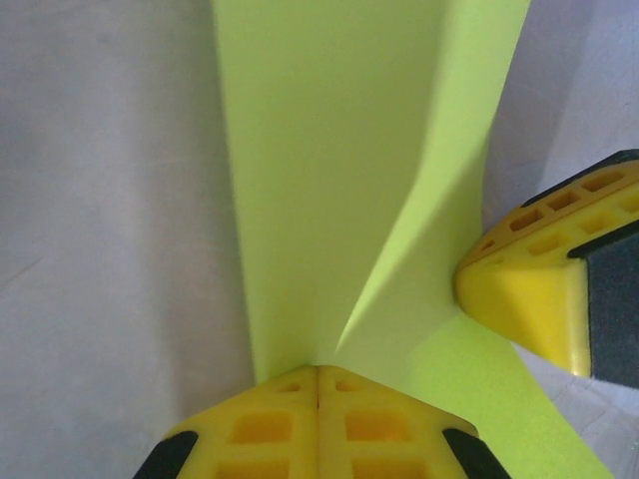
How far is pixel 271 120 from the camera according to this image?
0.265 ft

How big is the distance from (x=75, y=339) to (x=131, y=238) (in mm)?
19

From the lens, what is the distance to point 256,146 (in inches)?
3.13

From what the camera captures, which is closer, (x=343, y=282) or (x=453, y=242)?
(x=343, y=282)

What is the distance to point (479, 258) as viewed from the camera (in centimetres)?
12.1

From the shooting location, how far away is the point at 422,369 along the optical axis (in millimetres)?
117

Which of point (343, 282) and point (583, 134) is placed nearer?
point (343, 282)

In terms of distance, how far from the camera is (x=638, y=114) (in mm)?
227

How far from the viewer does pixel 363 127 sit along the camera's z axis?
0.096 metres

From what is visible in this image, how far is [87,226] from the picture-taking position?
0.209 ft

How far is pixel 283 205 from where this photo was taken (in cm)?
8.4

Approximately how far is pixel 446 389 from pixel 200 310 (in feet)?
0.286

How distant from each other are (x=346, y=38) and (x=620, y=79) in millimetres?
196

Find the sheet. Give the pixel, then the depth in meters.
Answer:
(330,180), 0.091 meters

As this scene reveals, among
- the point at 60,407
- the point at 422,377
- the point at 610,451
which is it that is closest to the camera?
the point at 60,407

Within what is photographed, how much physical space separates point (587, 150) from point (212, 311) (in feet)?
0.641

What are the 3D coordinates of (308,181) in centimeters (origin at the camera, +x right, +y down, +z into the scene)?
(-0.1, -1.3, 8.7)

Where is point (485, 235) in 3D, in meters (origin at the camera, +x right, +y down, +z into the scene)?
(0.059, -0.002, 0.134)
